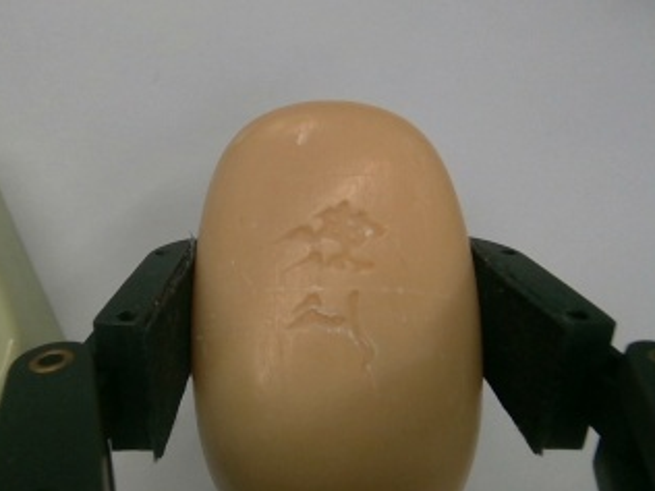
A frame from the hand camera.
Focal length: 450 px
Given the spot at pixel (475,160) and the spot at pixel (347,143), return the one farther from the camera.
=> The spot at pixel (475,160)
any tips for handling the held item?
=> grip gently, could be slippery
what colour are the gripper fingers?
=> They're a very dark green, close to black.
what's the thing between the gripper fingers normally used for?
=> washing hands or body
